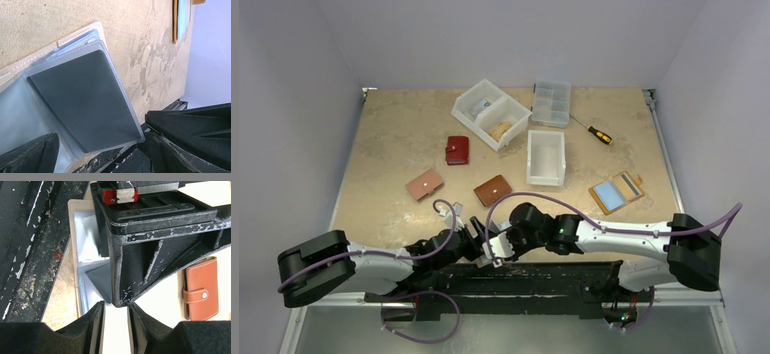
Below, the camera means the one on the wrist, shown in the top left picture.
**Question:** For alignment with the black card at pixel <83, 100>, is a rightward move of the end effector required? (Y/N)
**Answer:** N

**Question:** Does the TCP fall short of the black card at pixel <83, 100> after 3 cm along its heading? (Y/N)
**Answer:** N

